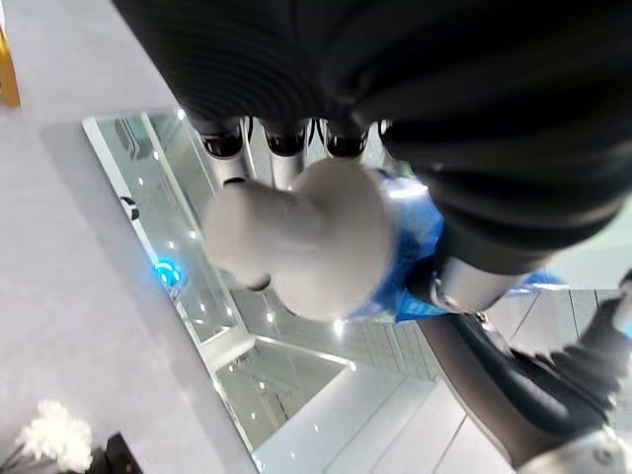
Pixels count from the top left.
What depth does the camera see point (196, 306) at? 47.5 cm
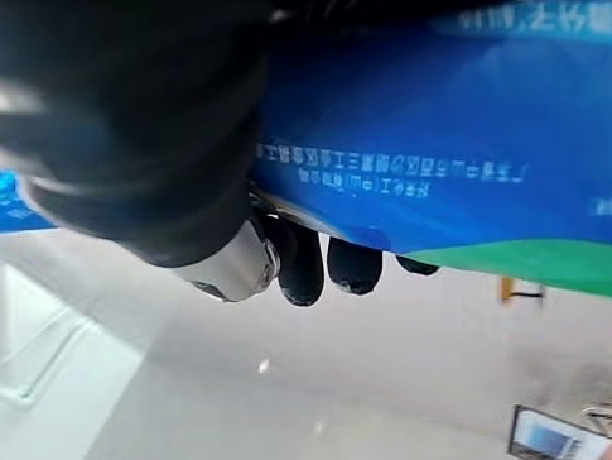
What depth does the camera see point (442, 87) at? 8.3 cm
